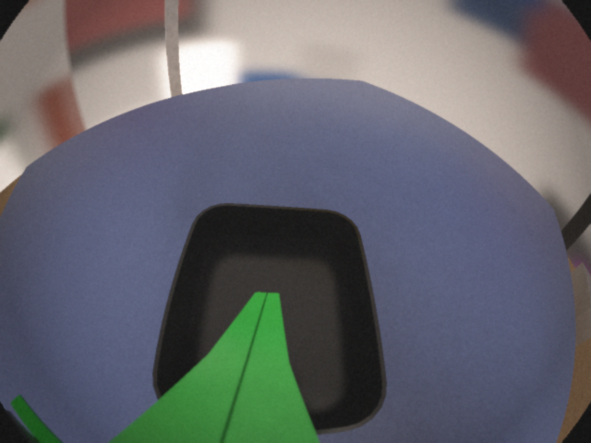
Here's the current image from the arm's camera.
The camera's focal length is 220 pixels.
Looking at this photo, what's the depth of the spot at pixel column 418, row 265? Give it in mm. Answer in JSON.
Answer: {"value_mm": 187}
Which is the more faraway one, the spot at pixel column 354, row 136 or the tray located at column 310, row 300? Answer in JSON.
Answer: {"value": "spot at pixel column 354, row 136"}
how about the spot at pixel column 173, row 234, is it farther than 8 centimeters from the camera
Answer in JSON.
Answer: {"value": true}
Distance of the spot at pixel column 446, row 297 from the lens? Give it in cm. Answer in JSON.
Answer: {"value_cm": 16.3}
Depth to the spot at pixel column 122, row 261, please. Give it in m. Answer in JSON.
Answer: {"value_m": 0.153}
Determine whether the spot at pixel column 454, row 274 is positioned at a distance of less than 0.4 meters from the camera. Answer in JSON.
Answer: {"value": true}
